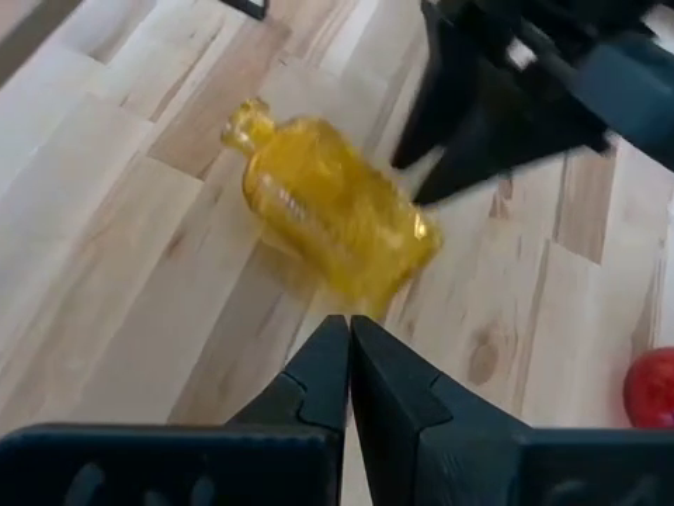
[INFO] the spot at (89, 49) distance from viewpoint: 27.9 cm.
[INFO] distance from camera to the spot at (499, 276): 30.2 cm.
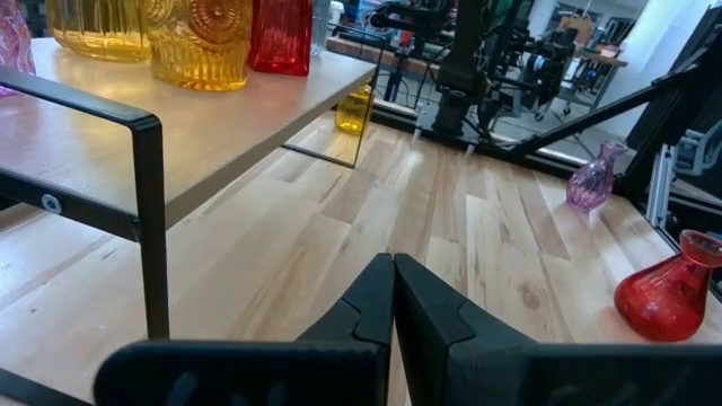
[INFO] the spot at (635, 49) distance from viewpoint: 406.9 cm.
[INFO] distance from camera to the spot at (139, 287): 27.3 cm.
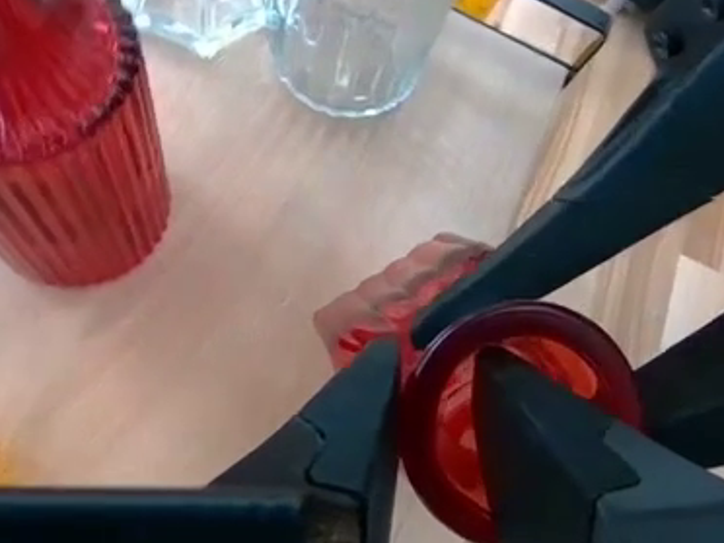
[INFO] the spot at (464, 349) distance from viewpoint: 9.5 cm.
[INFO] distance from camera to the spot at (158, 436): 20.1 cm.
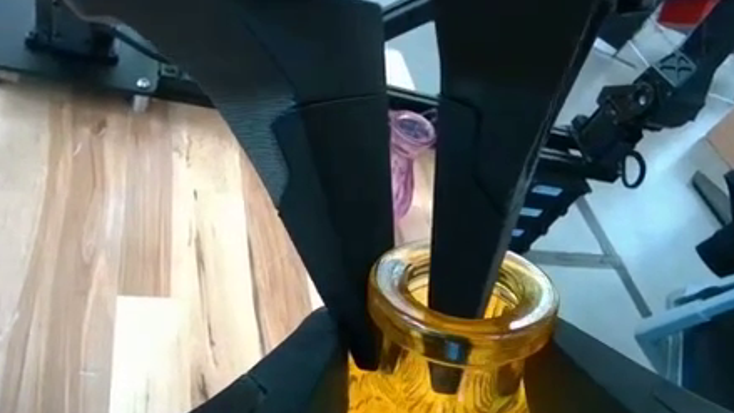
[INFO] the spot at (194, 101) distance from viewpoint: 50.0 cm.
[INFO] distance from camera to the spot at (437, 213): 8.4 cm.
